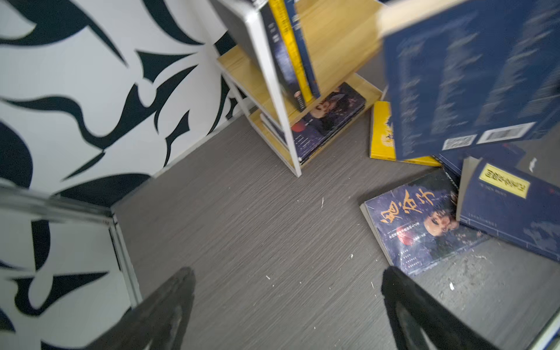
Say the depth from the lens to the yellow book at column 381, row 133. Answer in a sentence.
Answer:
Looking through the camera, the yellow book at column 381, row 133 is about 472 mm away.
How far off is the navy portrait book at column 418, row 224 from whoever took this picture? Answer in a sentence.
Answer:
The z-distance from the camera to the navy portrait book at column 418, row 224 is 392 mm.
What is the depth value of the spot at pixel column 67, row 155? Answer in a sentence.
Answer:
The spot at pixel column 67, row 155 sits 400 mm from the camera.
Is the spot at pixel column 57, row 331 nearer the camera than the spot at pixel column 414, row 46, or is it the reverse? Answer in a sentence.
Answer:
Of the spot at pixel column 57, row 331 and the spot at pixel column 414, row 46, the lower depth value goes to the spot at pixel column 414, row 46.
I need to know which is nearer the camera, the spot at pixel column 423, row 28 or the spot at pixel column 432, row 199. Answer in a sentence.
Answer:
Of the spot at pixel column 423, row 28 and the spot at pixel column 432, row 199, nearest the camera position is the spot at pixel column 423, row 28.
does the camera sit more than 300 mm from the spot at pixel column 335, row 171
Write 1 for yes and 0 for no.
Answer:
1
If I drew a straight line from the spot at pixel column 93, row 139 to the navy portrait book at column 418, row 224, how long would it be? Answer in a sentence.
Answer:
Going straight from the spot at pixel column 93, row 139 to the navy portrait book at column 418, row 224 covers 688 mm.
